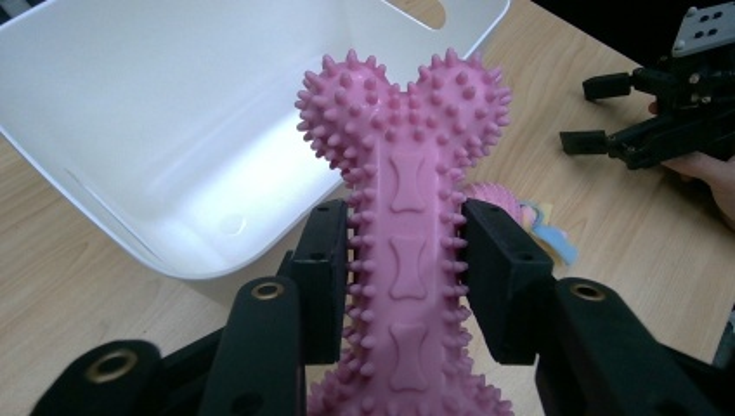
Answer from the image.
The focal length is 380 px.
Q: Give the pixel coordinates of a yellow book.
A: I'd need a view that shows the yellow book, and this one doesn't.
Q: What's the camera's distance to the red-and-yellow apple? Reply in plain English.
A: This photo doesn't show any red-and-yellow apple.
